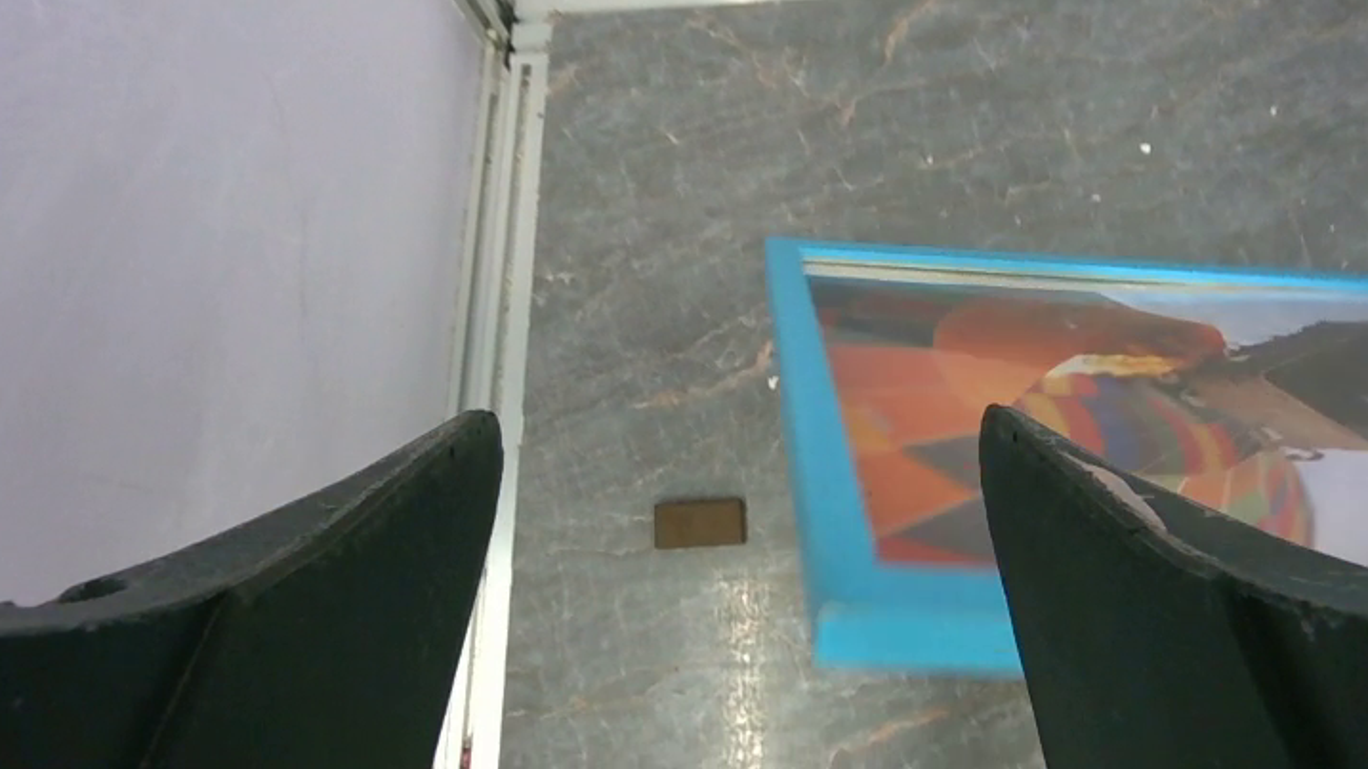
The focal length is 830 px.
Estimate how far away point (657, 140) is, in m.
0.653
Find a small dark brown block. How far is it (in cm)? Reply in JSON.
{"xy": [703, 521], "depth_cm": 55.6}
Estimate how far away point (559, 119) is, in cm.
66.7
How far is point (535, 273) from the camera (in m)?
0.632
